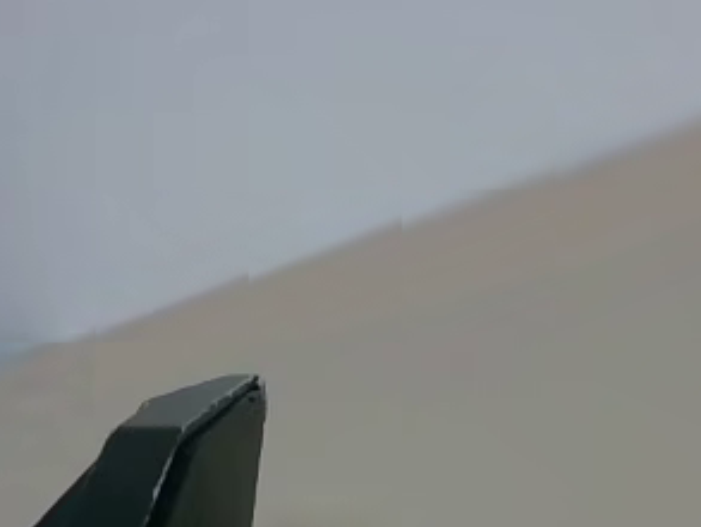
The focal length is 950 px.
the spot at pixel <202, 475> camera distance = 7.8 centimetres
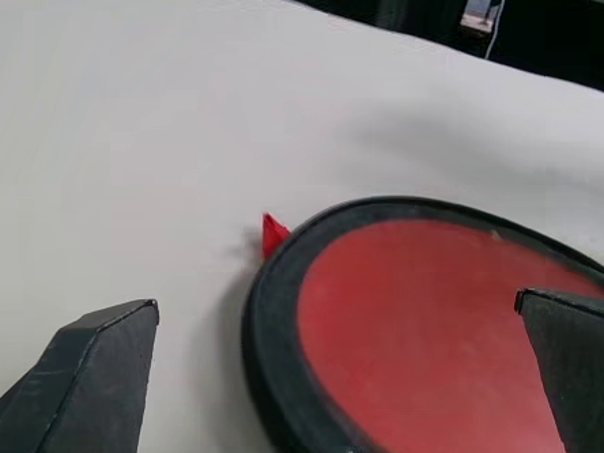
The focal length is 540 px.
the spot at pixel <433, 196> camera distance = 34.1 centimetres
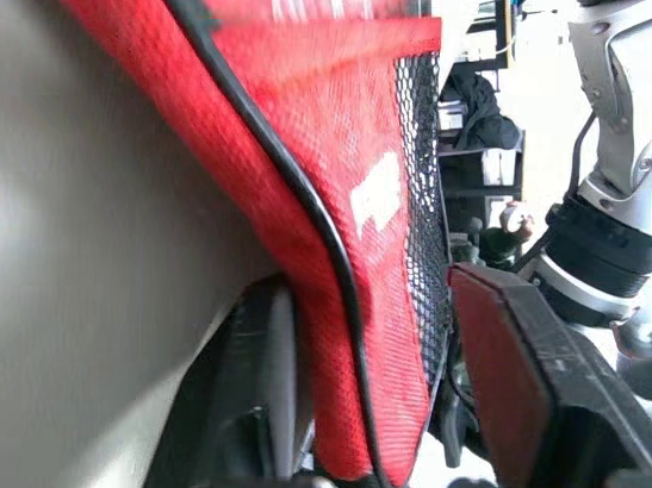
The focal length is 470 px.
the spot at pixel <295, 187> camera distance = 7.3 centimetres
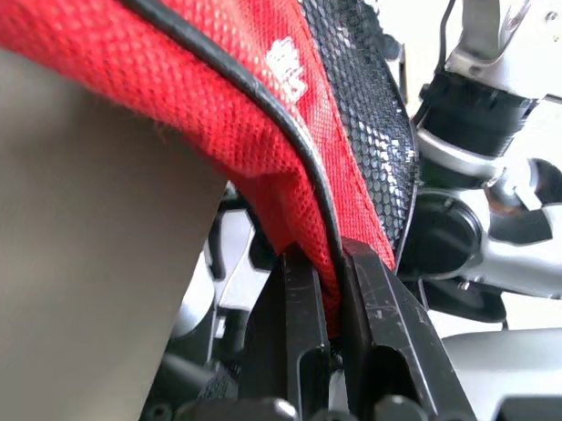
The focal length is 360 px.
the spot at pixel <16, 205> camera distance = 9.2 centimetres
